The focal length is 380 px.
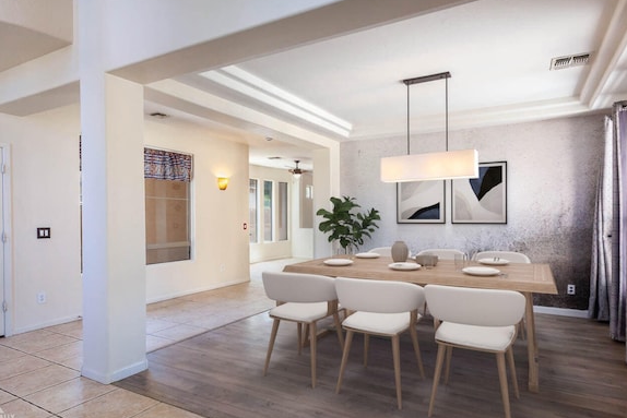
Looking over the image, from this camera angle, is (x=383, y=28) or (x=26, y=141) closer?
(x=383, y=28)

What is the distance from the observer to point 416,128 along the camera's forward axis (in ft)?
17.4

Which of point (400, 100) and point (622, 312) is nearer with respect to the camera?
point (622, 312)

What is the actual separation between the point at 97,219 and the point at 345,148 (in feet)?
13.1

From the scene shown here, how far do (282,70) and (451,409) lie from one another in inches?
120

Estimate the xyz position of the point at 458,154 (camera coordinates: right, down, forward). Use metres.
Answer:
(1.38, -0.52, 3.64)

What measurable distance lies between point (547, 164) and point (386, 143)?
6.89 feet

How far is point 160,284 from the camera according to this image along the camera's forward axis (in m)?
5.40

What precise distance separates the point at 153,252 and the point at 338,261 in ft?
10.3

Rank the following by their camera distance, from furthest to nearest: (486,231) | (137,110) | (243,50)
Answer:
1. (486,231)
2. (137,110)
3. (243,50)

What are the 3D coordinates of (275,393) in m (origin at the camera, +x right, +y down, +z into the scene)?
(-0.26, 1.25, 2.55)

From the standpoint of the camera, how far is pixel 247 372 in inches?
114

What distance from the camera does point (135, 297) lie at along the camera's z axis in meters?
2.89

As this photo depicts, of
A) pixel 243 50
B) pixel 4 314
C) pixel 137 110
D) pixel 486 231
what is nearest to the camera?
pixel 243 50

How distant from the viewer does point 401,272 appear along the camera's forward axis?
309cm

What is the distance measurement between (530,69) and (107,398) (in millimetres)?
4406

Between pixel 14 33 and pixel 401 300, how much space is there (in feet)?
11.2

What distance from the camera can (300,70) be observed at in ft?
11.8

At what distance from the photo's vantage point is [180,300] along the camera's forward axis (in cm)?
538

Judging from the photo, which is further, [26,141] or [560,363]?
[26,141]

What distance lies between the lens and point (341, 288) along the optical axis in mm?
2540

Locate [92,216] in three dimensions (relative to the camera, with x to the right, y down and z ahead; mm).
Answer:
(-1633, 58, 2812)

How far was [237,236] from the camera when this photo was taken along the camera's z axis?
22.1 feet
